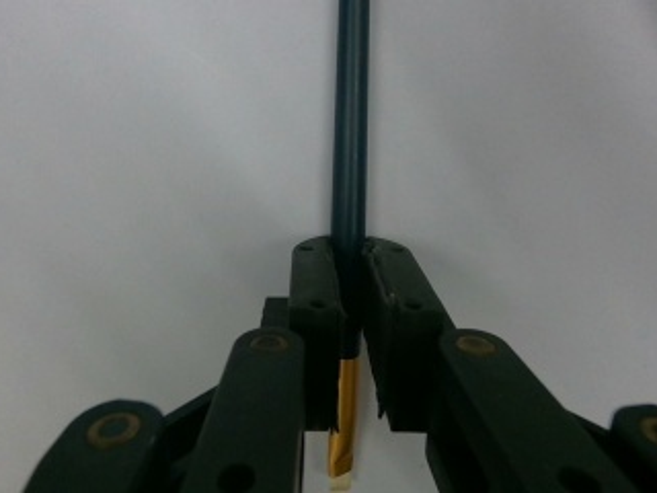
> What's the range from the camera to the spot at 249,270? Use centimeters. Round it.
11
> How far is the thin dark stick at 350,124 from me, looking through this camera? Use centimeters. Round it.
10
> What's the camera depth reading for the spot at 407,360? Use centimeters. Round it.
7
> how far is the spot at 66,38 from the spot at 187,374 in real life
Use centimeters. Round it.
8
> Report the depth value at the spot at 448,163. Use centimeters. Round it.
10
> Depth-wise, how much farther is the spot at 66,38 than the spot at 409,342? Use centimeters. Round it.
2
> farther from camera: the spot at 89,74 or the spot at 187,374?
spot at 187,374
